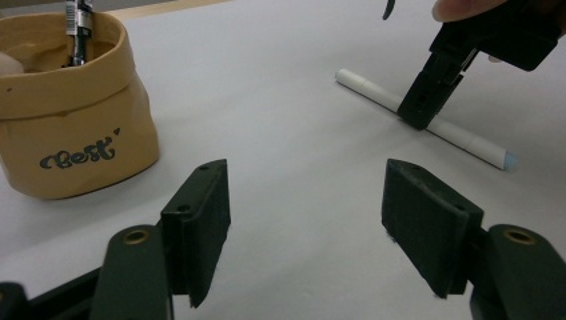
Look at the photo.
The surface at (x=32, y=107) and the surface at (x=561, y=64) are 18 inches apart.
The surface at (x=525, y=48) and the surface at (x=534, y=130) are 4 inches apart.
The surface at (x=534, y=130) has a depth from the camera of 9 inches.
As for the surface at (x=525, y=48) and the surface at (x=414, y=203), the farther away is the surface at (x=525, y=48).
Of the surface at (x=32, y=107) and the surface at (x=379, y=127), the one sitting further away is the surface at (x=379, y=127).
